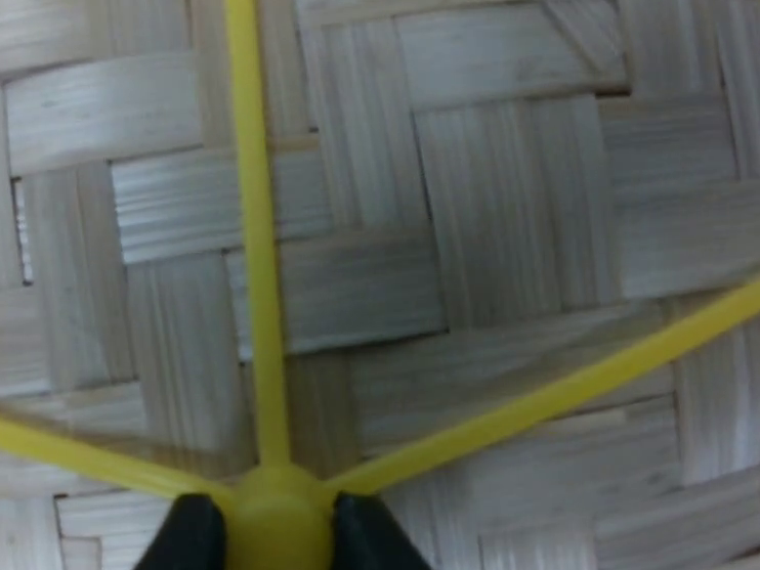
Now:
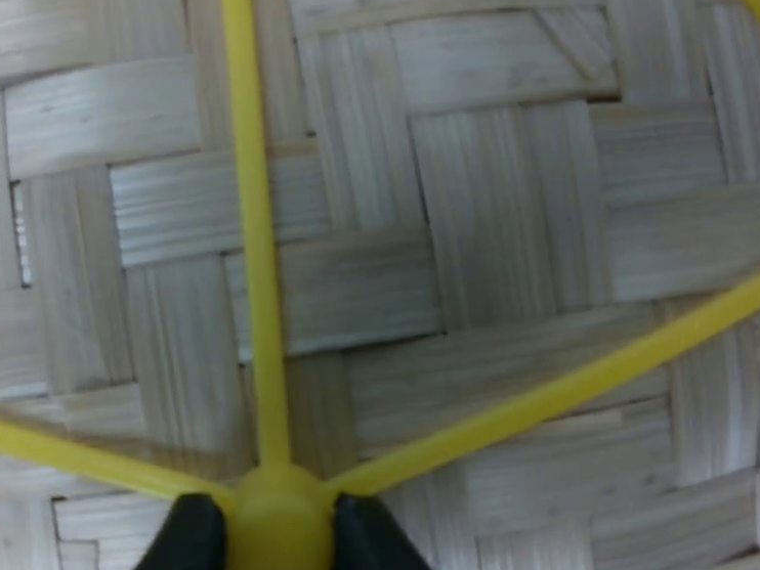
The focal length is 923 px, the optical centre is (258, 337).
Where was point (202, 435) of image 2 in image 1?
moved
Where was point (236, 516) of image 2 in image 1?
on the gripper
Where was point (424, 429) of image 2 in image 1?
moved
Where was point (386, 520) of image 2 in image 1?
on the gripper
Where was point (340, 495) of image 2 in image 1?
on the gripper
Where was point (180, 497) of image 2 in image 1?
on the gripper
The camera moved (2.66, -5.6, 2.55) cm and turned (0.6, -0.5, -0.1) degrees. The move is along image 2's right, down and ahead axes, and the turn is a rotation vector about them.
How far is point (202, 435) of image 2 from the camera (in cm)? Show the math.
Match in image 1: it moved, so can't triangulate
Depth by eye ~ 12.5 cm
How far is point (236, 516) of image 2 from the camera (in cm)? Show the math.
Match in image 1: it moves with the camera, so can't triangulate
Depth by eye ~ 11.3 cm
